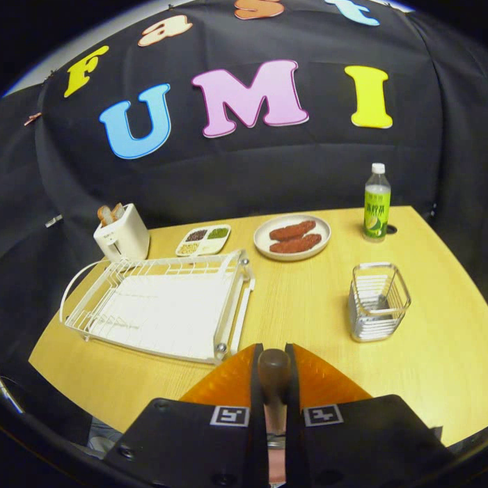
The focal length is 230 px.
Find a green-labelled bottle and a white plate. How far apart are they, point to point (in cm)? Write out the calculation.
Green-labelled bottle: at (377, 189), depth: about 44.9 cm
White plate: at (287, 220), depth: about 64.6 cm
Offset across the image: about 19.8 cm
Depth offset = 64.6 - 44.9 = 19.7 cm
Distance = sqrt(offset across the image^2 + depth offset^2) = sqrt(19.8^2 + 19.7^2) = 27.9 cm
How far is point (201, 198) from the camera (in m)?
0.778
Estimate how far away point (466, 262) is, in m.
0.687
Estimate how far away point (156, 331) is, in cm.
39.2
